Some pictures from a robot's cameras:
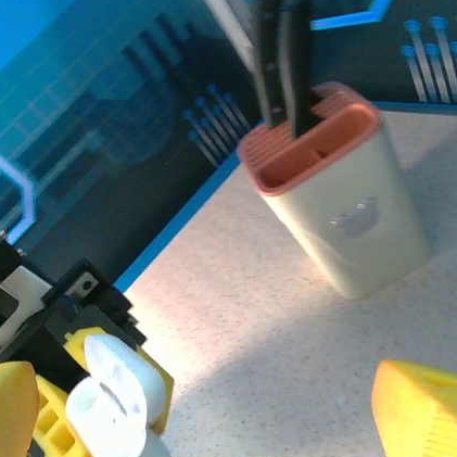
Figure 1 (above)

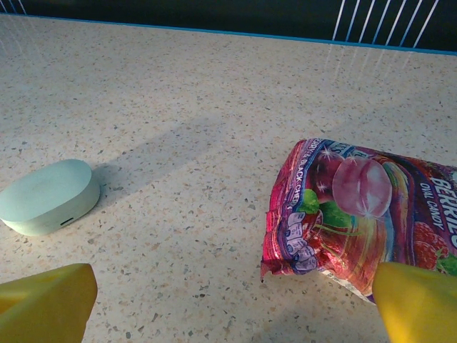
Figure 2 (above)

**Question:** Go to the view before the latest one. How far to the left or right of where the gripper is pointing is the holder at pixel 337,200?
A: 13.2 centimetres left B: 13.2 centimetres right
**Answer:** B

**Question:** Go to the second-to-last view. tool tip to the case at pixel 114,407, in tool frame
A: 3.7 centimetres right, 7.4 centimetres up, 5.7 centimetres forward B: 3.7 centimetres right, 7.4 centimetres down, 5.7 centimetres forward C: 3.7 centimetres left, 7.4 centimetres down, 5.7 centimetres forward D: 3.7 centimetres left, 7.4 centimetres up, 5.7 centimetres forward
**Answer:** C

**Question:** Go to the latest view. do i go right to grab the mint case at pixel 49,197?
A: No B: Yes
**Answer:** A

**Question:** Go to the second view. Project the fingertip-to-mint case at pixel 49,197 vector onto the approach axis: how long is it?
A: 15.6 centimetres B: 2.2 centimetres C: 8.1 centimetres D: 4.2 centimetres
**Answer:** C

